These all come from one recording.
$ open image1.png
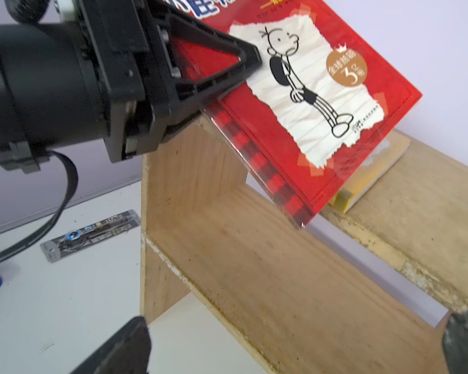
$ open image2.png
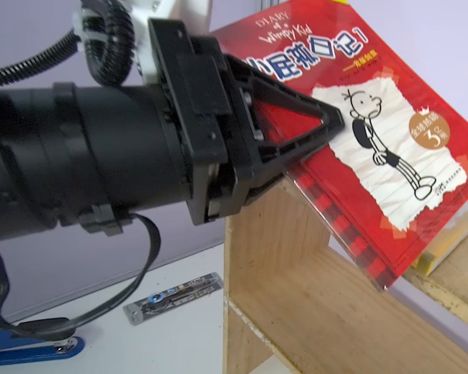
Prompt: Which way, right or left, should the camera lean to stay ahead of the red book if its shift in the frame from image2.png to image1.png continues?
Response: left

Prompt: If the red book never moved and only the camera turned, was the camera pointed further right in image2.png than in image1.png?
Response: no

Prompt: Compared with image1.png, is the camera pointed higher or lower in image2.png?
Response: higher

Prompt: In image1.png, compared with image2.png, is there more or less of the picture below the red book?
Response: more

